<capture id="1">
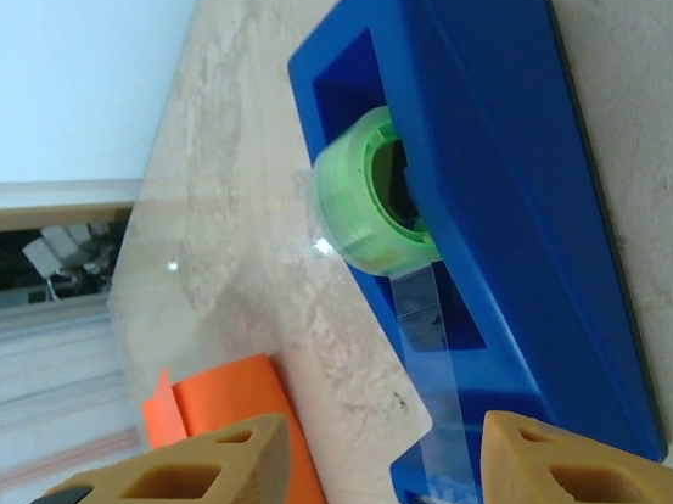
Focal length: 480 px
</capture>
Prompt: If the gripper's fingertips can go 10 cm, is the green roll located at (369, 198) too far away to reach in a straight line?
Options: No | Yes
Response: No

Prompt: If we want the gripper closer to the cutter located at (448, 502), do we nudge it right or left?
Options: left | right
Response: right

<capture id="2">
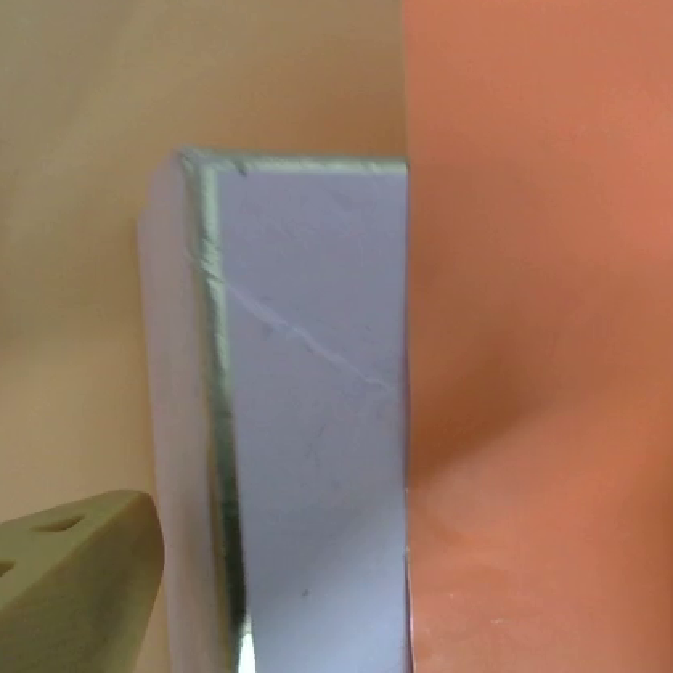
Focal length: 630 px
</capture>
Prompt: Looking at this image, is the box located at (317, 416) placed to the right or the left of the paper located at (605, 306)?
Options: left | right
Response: left

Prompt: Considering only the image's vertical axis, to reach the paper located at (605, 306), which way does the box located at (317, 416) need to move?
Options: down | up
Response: up

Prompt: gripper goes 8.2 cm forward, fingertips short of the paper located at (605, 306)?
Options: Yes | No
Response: No

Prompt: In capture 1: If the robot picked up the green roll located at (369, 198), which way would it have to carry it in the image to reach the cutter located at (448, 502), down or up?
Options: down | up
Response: down

